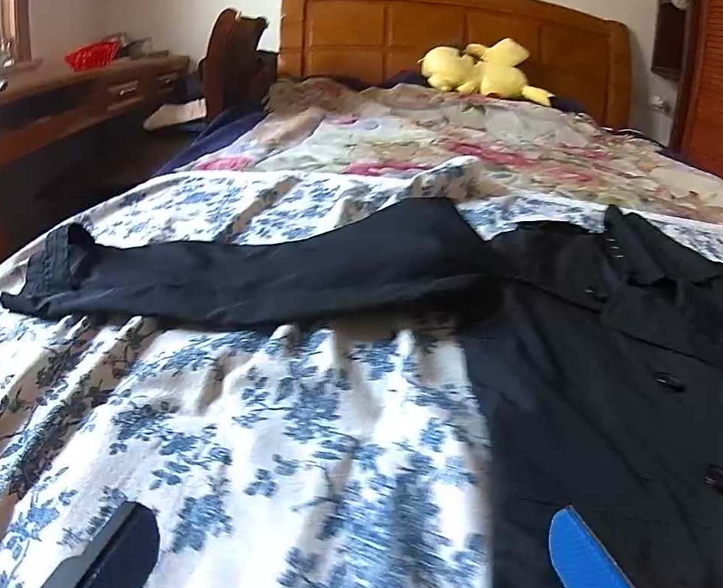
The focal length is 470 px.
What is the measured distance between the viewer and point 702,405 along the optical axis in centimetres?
27.0

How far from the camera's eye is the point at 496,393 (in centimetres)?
26.1

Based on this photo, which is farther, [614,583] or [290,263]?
[290,263]

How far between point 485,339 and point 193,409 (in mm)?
201

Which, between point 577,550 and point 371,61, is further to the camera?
point 371,61

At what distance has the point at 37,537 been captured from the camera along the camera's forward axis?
159 millimetres

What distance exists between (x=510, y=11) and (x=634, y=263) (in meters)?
1.62

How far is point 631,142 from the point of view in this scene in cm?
140.2

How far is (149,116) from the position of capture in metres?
1.50

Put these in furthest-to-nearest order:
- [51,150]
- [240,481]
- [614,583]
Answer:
[51,150]
[240,481]
[614,583]

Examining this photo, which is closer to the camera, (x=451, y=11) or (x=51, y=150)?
(x=51, y=150)

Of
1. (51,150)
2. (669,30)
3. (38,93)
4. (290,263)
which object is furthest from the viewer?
(669,30)

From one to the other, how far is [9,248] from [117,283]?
82.0 cm

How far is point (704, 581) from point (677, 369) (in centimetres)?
21.0

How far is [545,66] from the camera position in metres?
1.65

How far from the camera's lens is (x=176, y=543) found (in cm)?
17.2

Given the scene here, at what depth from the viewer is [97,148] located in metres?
1.29

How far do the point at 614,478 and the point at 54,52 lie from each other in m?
2.08

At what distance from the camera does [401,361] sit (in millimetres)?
304

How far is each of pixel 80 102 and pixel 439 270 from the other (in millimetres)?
1313

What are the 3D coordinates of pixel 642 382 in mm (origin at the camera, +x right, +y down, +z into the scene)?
(206, 57, 292)

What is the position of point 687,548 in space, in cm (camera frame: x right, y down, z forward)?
(15.9, 11.3, 15.7)

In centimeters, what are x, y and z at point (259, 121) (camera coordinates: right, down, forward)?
(-26.4, -46.0, 115.3)
